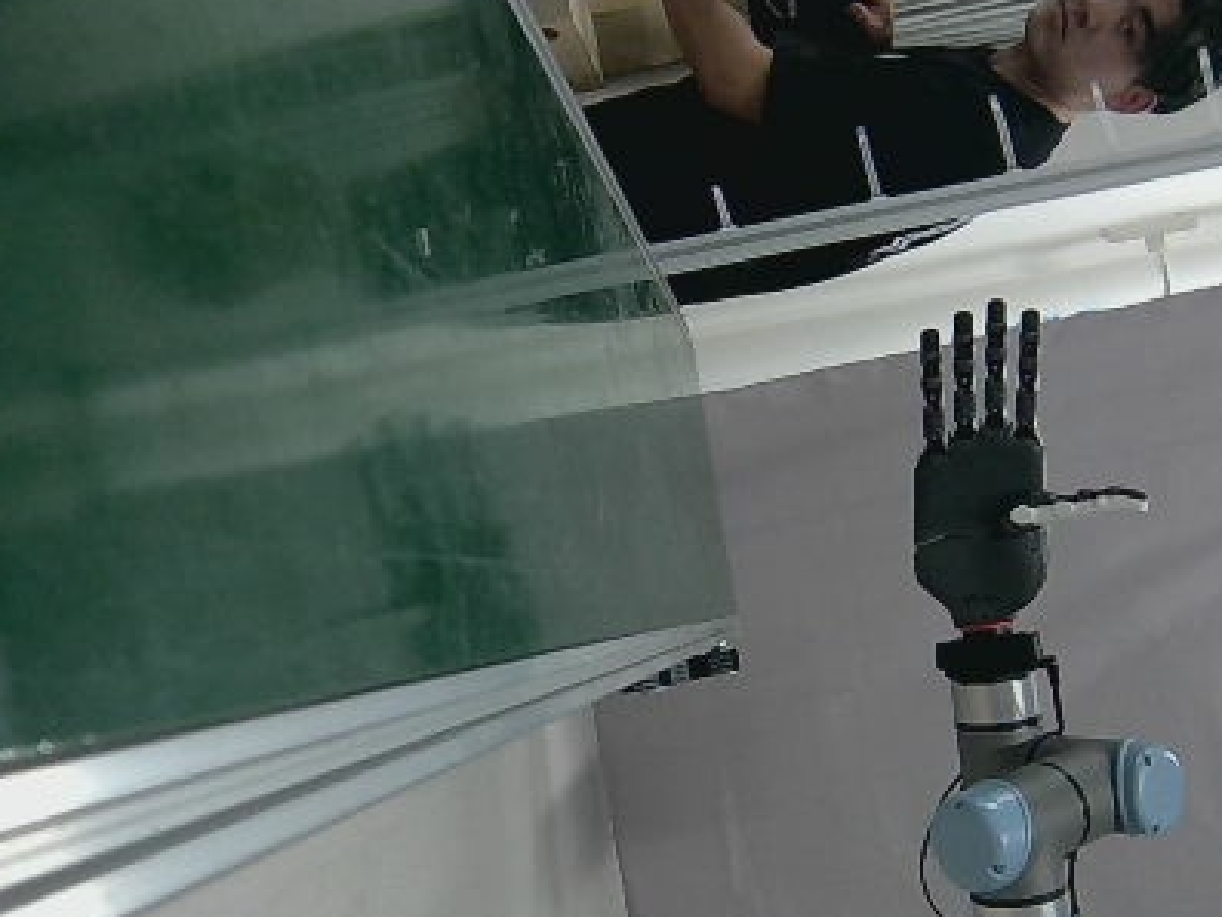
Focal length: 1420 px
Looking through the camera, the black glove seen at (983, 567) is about 117.1 centimetres away.
